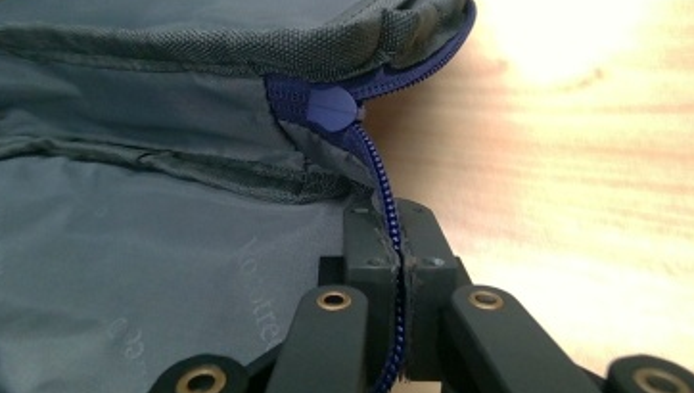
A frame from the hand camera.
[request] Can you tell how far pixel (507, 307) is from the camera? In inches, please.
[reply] 2.8
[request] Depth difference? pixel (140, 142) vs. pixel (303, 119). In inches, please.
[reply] 2.5
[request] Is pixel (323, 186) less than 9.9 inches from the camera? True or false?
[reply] True
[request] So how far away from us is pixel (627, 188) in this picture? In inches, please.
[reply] 5.1
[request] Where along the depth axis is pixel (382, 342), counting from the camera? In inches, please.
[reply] 3.1
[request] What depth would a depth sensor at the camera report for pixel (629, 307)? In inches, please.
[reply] 4.6
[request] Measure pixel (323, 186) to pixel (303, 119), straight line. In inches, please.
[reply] 1.3
